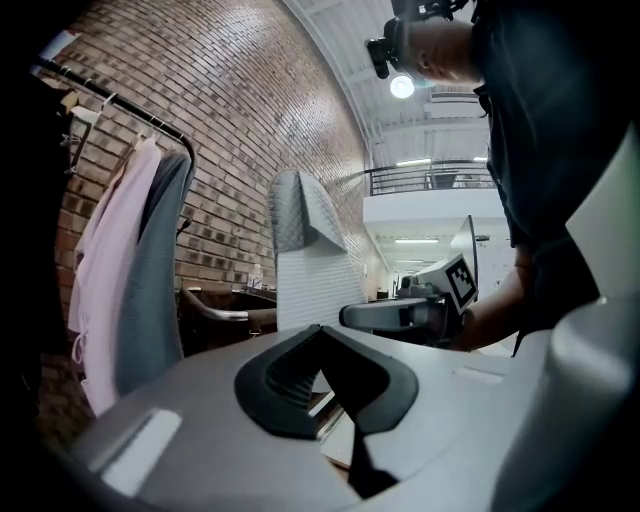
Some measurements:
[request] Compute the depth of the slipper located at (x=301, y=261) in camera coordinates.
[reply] around 0.17 metres
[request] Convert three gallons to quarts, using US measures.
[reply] Three US gallons is 12 quarts.
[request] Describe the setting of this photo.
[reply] It is an indoor space with a brick wall, a high white ceiling and a railed upper level.
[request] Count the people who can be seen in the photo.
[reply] There is one person in view.
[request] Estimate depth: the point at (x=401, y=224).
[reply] around 3.00 metres
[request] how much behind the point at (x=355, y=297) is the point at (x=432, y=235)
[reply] around 3.12 metres
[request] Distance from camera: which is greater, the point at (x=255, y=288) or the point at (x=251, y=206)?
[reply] the point at (x=251, y=206)
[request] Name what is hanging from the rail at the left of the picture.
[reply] Clothes, including pink and grey garments.
